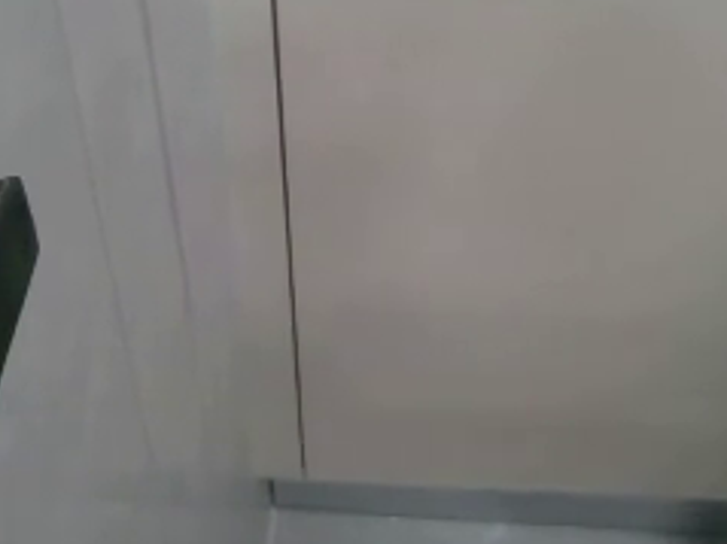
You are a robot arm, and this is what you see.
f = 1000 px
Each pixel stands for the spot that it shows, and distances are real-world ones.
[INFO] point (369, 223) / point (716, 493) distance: 354 mm
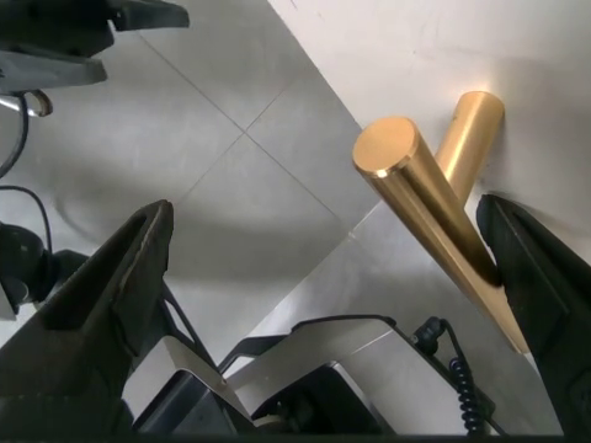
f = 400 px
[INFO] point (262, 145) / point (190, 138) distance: 140 mm
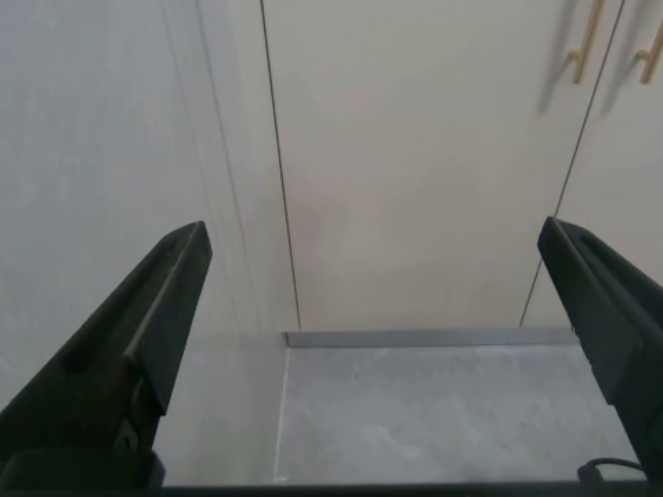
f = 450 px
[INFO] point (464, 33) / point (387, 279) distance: 362 mm
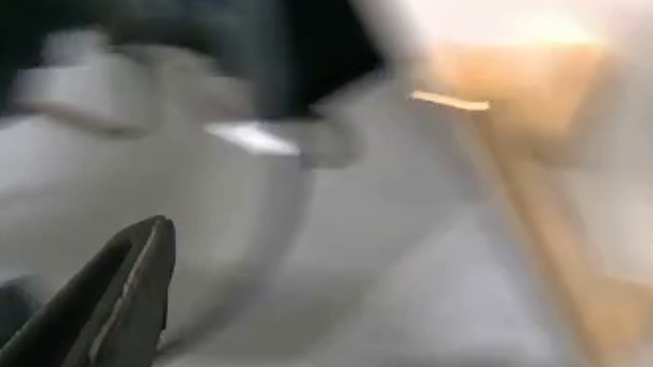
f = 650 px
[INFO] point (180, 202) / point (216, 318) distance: 232 mm
